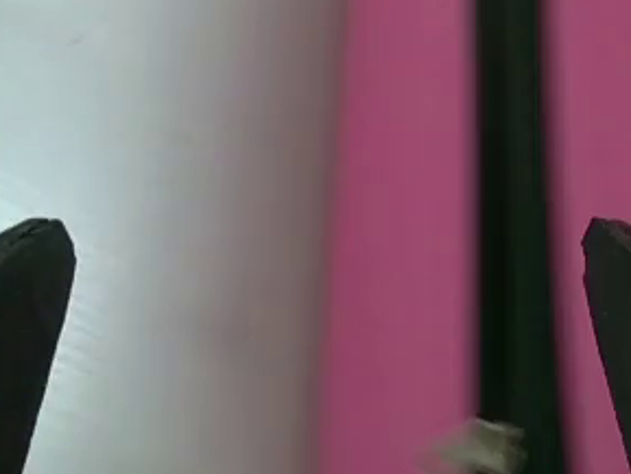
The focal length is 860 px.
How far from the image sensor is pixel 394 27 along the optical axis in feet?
1.247

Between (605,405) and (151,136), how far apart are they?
0.193m

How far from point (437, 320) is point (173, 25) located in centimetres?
16.3

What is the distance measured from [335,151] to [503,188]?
11.4cm

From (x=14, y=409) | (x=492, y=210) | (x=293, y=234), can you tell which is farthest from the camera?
(x=293, y=234)

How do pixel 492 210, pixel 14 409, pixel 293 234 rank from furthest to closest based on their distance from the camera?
pixel 293 234
pixel 492 210
pixel 14 409

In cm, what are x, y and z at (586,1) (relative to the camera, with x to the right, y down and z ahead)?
(9.6, -8.3, 29.1)

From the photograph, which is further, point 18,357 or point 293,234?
point 293,234

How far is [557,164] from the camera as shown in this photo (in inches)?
11.38

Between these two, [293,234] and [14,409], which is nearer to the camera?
[14,409]

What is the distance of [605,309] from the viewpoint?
0.139 m

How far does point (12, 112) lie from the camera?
0.302m

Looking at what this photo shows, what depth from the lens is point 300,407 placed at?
0.358 metres

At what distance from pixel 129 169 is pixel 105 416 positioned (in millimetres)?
90

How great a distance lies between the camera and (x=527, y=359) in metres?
0.280

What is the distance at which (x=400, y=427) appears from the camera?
0.319 m

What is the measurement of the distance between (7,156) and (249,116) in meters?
0.109

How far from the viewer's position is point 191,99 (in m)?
0.352

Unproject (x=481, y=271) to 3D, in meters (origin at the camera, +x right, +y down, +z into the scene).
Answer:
(0.059, 0.012, 0.304)

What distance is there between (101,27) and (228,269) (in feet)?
0.354

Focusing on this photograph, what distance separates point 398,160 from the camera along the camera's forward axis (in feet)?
1.169

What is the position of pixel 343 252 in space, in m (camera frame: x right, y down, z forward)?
(0.013, 0.006, 0.374)
